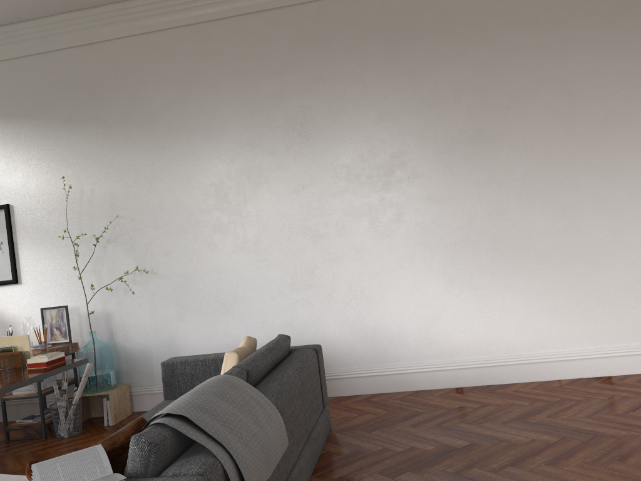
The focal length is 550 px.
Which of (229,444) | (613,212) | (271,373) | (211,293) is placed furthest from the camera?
(211,293)

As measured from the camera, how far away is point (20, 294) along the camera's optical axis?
5.66 metres

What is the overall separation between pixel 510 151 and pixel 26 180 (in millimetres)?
4713

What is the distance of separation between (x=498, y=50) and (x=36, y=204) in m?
4.68

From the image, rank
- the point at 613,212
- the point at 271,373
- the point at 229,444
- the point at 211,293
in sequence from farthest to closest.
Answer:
the point at 211,293, the point at 613,212, the point at 271,373, the point at 229,444

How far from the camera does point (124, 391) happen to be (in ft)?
17.3

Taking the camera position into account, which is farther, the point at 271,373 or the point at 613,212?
the point at 613,212

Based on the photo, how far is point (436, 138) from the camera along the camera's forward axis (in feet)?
16.3

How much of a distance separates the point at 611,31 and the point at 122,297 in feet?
16.7

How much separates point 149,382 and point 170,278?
1.05 meters

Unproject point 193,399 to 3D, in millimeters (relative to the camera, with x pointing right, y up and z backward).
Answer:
(-523, -604, -2289)

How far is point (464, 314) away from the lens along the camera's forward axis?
195 inches

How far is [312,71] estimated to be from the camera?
5146 millimetres

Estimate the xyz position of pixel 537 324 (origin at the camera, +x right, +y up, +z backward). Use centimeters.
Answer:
(190, -63, -487)

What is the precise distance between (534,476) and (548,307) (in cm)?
216

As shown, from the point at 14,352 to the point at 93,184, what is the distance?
2011 mm

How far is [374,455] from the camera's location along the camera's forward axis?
3564 mm

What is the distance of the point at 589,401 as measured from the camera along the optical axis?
4.15 m

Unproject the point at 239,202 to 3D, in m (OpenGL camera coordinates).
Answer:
(-0.77, 0.48, -5.28)

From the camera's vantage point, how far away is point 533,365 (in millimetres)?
4867

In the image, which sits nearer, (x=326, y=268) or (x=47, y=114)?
(x=326, y=268)

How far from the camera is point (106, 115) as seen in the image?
18.0 ft
